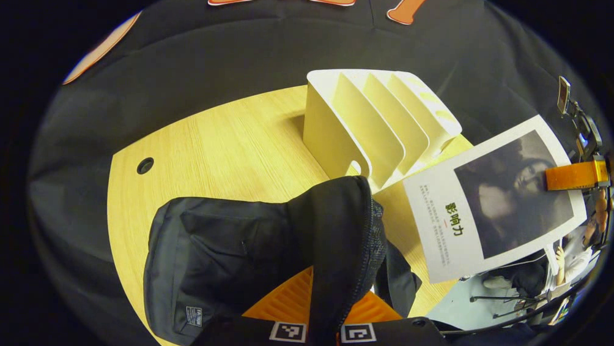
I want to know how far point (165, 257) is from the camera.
~20.9 cm
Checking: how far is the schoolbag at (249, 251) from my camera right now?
~25.7 cm
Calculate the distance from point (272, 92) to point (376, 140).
~41.5 cm
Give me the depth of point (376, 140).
~35.4 cm
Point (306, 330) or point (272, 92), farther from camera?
Point (272, 92)
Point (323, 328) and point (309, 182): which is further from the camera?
Point (309, 182)
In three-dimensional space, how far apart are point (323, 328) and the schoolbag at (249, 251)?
~22.1 cm
